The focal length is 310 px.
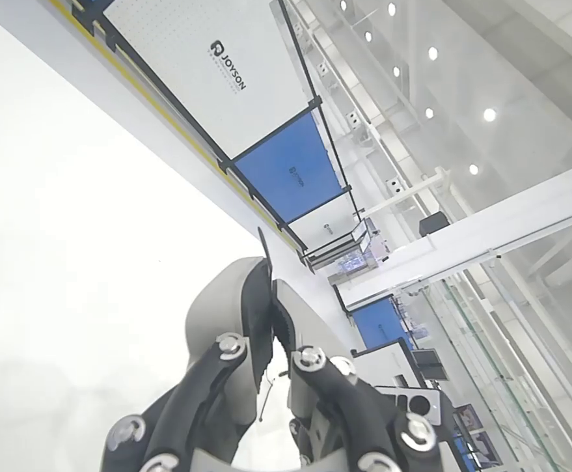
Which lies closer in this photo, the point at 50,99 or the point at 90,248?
the point at 90,248

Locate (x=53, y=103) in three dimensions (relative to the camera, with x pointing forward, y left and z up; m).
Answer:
(0.333, 0.258, 0.146)

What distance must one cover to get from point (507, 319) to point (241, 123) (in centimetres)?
471.0

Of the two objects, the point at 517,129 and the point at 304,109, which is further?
the point at 517,129

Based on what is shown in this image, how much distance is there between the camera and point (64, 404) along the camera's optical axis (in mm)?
180

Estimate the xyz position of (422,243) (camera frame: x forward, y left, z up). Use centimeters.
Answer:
(359.2, -159.9, -9.9)

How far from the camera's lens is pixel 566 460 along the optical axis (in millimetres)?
3701

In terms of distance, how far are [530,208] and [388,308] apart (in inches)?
67.60

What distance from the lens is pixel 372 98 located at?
581.3cm

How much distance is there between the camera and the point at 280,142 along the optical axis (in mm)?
2646

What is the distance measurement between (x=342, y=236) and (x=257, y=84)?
2012mm

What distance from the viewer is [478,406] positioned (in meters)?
4.200

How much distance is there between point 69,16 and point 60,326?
2219 mm

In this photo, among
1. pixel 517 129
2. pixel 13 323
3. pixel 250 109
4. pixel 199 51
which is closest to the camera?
pixel 13 323

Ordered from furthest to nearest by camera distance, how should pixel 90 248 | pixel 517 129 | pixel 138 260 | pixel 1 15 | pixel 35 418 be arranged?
pixel 517 129
pixel 1 15
pixel 138 260
pixel 90 248
pixel 35 418

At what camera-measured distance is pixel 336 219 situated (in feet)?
11.766

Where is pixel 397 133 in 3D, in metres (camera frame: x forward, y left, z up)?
(5.678, -1.968, 1.791)

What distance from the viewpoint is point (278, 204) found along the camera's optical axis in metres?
3.237

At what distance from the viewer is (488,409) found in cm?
419.0

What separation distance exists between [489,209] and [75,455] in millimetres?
3929

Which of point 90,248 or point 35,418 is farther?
point 90,248

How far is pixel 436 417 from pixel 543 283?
17.214 feet

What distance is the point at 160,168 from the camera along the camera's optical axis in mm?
490
